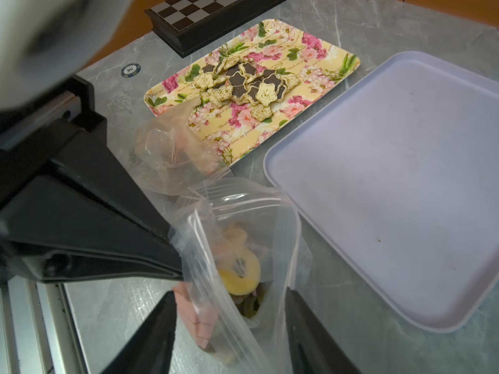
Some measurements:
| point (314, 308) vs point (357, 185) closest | point (314, 308) |
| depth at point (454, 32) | 38cm |
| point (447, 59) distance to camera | 35cm |
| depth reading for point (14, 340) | 20cm |
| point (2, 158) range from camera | 6cm |
